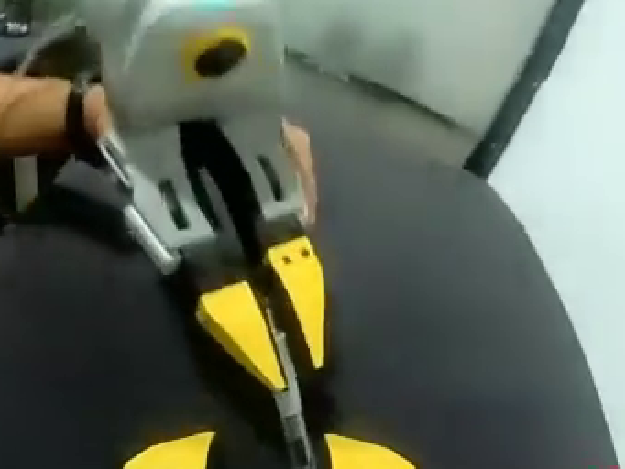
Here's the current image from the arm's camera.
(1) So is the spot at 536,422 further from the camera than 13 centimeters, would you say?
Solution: yes
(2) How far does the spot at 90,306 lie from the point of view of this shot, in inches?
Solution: around 9.1 inches
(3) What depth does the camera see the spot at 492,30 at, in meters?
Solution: around 0.716 meters
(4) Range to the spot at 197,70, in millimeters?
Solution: around 139 millimeters
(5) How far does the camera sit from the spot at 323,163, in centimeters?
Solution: around 54.1 centimeters
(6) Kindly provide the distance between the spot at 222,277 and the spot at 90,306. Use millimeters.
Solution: around 143 millimeters
